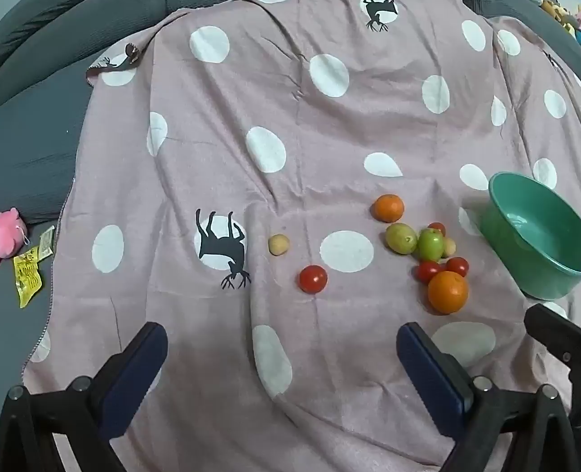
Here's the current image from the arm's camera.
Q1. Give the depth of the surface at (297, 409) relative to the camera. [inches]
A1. Roughly 7.1 inches.

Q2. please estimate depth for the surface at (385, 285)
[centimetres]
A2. Roughly 29.5 centimetres.

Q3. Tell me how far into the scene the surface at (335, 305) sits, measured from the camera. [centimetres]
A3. Roughly 28.1 centimetres.

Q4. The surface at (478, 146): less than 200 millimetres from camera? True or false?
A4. False.

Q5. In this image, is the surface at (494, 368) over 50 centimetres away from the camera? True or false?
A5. False.

